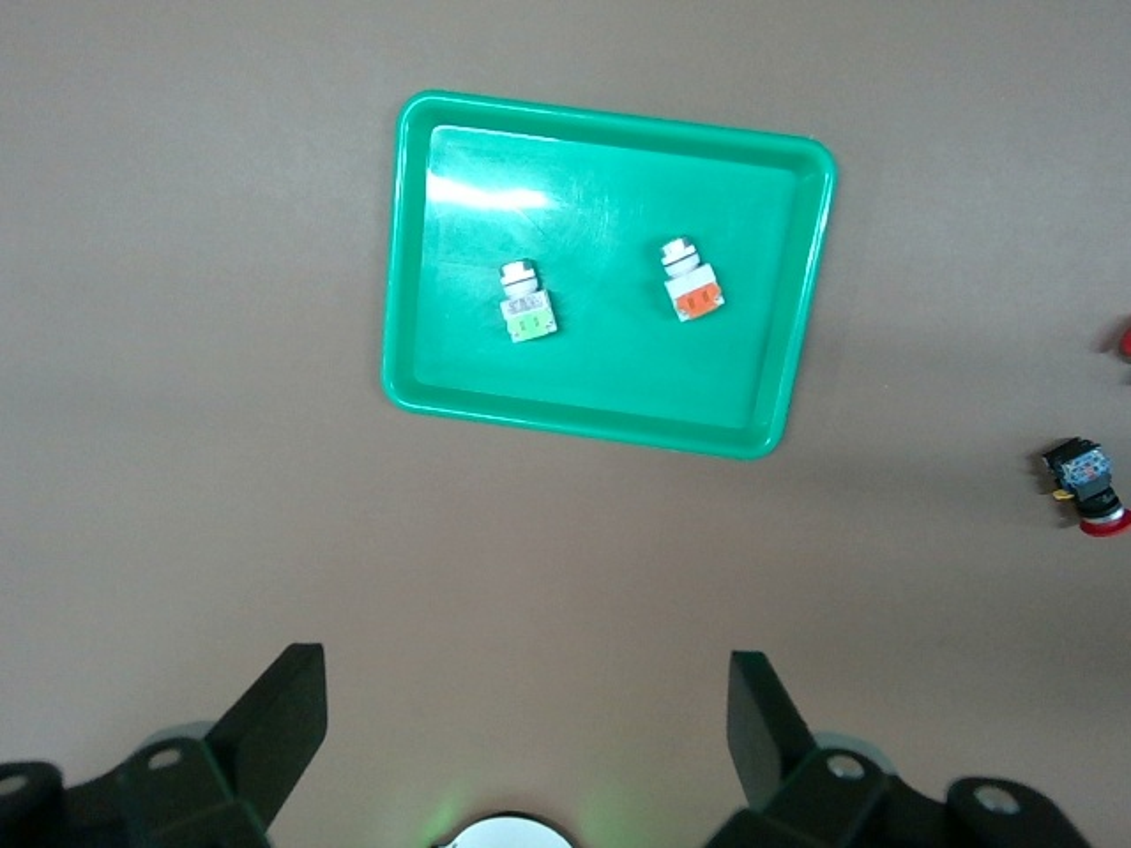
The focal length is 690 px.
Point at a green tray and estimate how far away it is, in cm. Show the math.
Location: (463, 384)
Opposite edges: (388, 250), (809, 303)
Size in pixels = √((809 - 388)² + (303 - 250)²) = 424 px
True size ≈ 33.8 cm
Depth = focal length · true size / size in pixels = 690 · 33.8 / 424 = 55.0 cm
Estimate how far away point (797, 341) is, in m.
0.55
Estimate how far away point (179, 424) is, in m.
0.62
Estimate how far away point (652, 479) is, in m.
0.61
